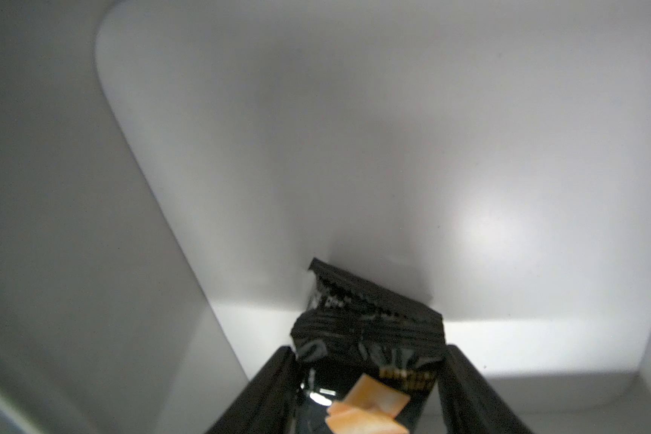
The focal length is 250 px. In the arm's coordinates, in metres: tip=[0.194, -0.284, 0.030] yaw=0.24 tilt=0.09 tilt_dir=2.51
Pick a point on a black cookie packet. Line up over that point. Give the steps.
Black cookie packet: at (369, 325)
Going straight down, the gripper lands at: (359, 362)
Error right in the image ≈ 0.003 m
Error up in the image ≈ 0.022 m
Image right, in the arm's axes = (cos(yaw), sin(yaw)) = (cos(0.24), sin(0.24)) = (0.971, 0.238)
Image up, in the arm's axes = (-sin(yaw), cos(yaw)) = (-0.238, 0.971)
Move = error right · image right + error up · image up = 0.003 · (0.971, 0.238) + 0.022 · (-0.238, 0.971) = (-0.002, 0.022) m
Target = tip + move = (0.194, -0.284) + (-0.002, 0.022) = (0.192, -0.262) m
Distance to move = √((-0.002)² + 0.022²) = 0.022 m
Lined up before moving (within 0.02 m)? 0.022 ≥ 0.02, so no
